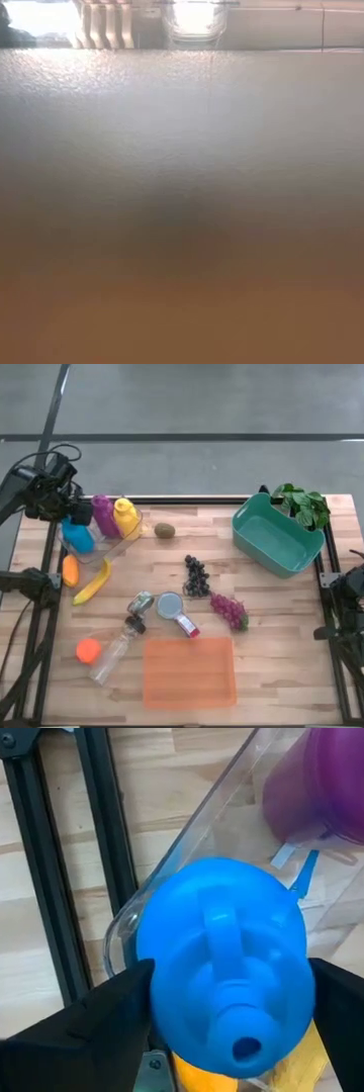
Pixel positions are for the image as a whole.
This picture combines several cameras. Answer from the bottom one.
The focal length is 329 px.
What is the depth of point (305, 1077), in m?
0.27
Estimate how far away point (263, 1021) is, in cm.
7.1
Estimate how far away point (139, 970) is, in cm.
9.4
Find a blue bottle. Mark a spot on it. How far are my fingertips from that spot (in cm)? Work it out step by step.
Where the fingertips would meet: pixel (233, 970), depth ≈ 11.0 cm
Blue bottle: pixel (224, 961), depth ≈ 7.8 cm
Forward = object depth - fingertip depth = 7.8 - 11.0 = -3.2 cm
Right of the fingertips ≈ -0.5 cm
Down from the fingertips ≈ -0.8 cm
Total distance = sqrt(forward^2 + right^2 + down^2) = sqrt((-3.2)^2 + (-0.5)^2 + (-0.8)^2) = 3.3 cm
